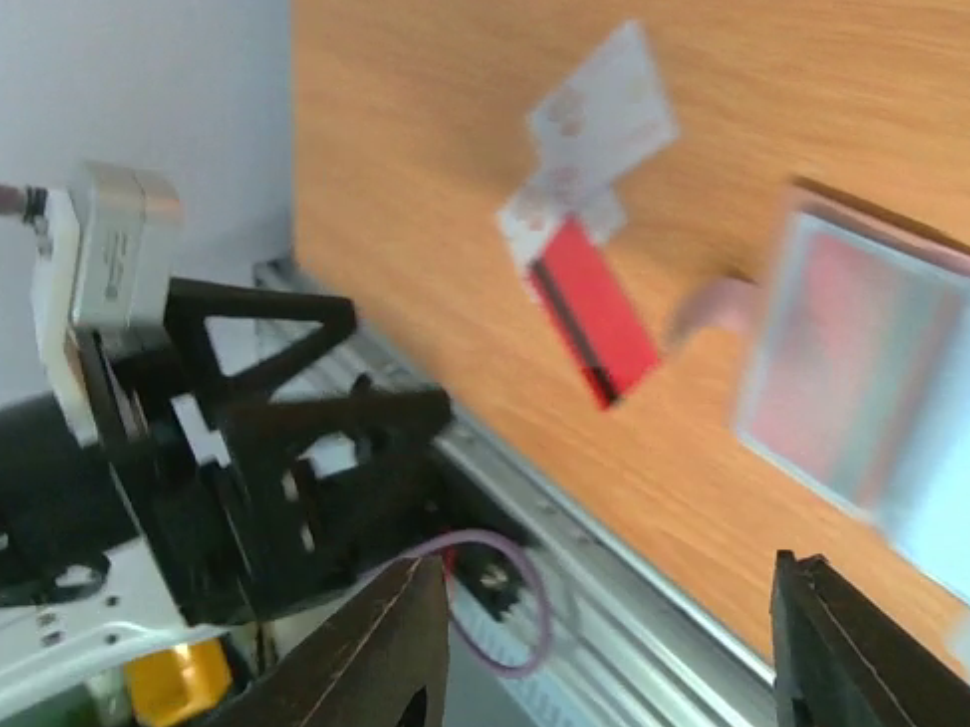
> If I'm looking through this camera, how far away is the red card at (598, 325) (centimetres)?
37 centimetres.
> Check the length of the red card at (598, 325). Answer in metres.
0.08 metres.
